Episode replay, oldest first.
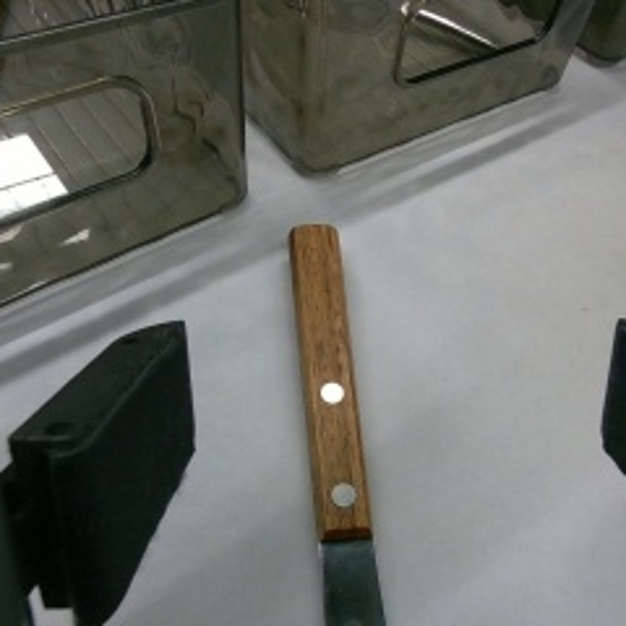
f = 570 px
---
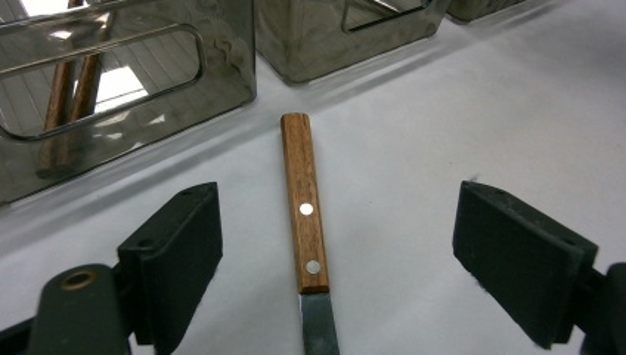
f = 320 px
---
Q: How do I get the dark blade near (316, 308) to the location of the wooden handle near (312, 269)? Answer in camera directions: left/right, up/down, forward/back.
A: Left: 2 mm, up: 15 mm, forward: 3 mm
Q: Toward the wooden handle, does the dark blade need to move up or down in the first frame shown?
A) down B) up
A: B
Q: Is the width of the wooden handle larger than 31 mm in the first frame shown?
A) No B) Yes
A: A
